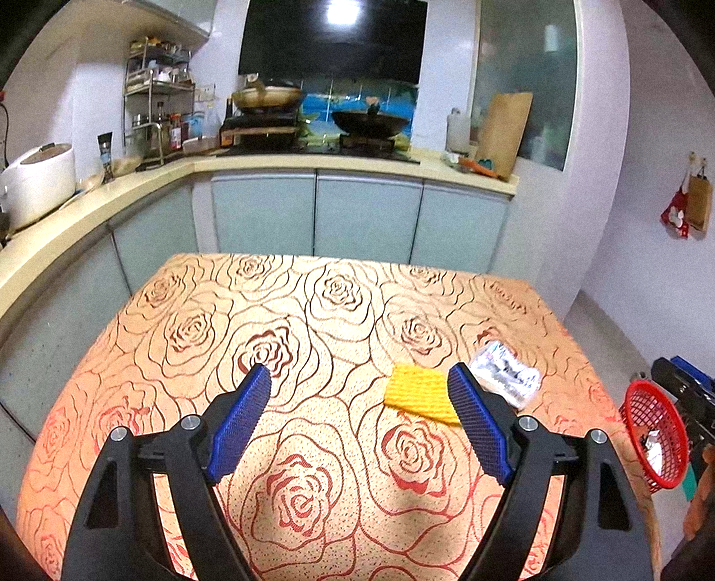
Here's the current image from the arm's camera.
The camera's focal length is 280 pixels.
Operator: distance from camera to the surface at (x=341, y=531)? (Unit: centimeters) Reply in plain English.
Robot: 13.3 centimetres, roughly.
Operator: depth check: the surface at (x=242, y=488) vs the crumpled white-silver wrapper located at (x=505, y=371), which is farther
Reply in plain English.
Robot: The crumpled white-silver wrapper located at (x=505, y=371), I'd say.
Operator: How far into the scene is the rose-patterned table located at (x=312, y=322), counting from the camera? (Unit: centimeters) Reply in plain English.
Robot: It's about 30.8 centimetres away.
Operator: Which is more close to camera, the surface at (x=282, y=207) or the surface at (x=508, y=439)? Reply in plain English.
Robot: It looks like the surface at (x=508, y=439) is nearer.
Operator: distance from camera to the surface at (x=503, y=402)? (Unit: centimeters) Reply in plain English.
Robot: The camera is 8.4 centimetres from the surface at (x=503, y=402).
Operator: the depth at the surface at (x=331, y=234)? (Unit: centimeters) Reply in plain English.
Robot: Its depth is about 94.7 centimetres.
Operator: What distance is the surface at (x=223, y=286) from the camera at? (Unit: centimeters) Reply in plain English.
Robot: The surface at (x=223, y=286) sits about 34.6 centimetres away.
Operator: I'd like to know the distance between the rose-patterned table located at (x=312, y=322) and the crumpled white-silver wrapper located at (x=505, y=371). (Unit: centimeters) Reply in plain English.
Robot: roughly 21.3 centimetres
